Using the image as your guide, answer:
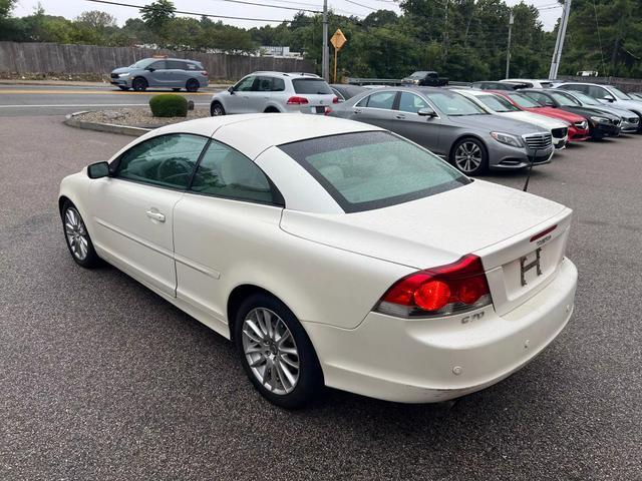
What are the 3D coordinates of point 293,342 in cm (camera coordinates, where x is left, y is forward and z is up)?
(14, 260, -52)

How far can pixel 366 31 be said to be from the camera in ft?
160

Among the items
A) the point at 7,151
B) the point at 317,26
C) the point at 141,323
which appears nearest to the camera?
the point at 141,323

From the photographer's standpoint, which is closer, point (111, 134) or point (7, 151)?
point (7, 151)

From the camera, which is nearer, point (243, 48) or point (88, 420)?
point (88, 420)

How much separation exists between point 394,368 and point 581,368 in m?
1.62

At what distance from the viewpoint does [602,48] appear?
45.2 metres

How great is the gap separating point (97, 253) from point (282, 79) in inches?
398

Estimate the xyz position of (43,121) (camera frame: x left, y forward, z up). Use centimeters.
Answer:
(811, 1499, 347)

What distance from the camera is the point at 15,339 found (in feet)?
11.3

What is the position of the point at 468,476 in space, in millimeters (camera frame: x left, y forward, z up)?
(-677, 2346, -1080)

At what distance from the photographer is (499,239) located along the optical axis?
2371mm

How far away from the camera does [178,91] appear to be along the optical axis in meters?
29.3

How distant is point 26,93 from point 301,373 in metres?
25.2

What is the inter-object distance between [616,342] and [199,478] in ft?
9.42

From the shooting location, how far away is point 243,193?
292cm

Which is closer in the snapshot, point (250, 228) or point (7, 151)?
point (250, 228)

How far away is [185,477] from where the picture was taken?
2.32 meters

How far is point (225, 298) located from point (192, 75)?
27362 mm

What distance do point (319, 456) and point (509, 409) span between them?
1099 mm

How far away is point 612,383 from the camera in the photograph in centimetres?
304

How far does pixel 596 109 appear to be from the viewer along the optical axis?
15344 millimetres

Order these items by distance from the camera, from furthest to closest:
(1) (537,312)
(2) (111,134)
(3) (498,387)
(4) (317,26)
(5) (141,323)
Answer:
(4) (317,26), (2) (111,134), (5) (141,323), (3) (498,387), (1) (537,312)
